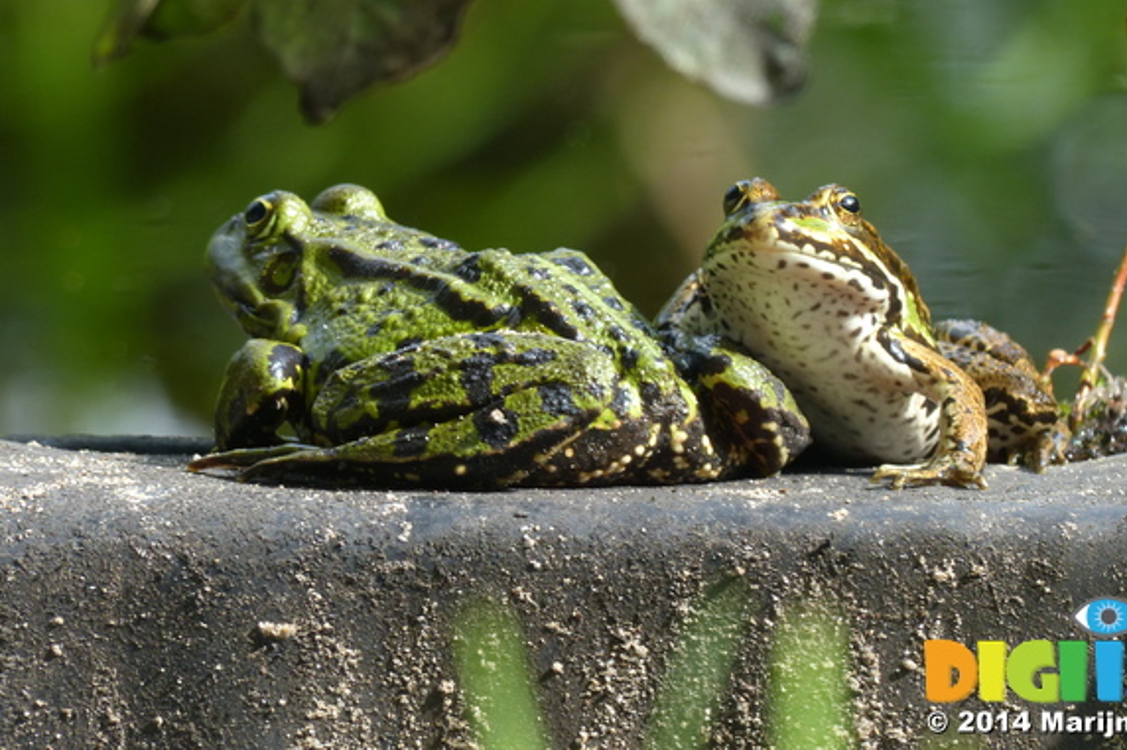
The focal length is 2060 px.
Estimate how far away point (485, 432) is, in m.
0.216
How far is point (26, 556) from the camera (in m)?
0.197
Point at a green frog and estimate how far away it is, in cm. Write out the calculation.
Pixel: (464, 363)
Endpoints: (221, 298), (806, 434)
Size in pixels = √((806 - 221)² + (434 - 298)²) = 601 px
Physical size ≈ 6.6 cm
Distance from the camera = focal length · physical size / size in pixels = 2060 · 6.6 / 601 = 22.6 cm
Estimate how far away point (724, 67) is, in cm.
10.2
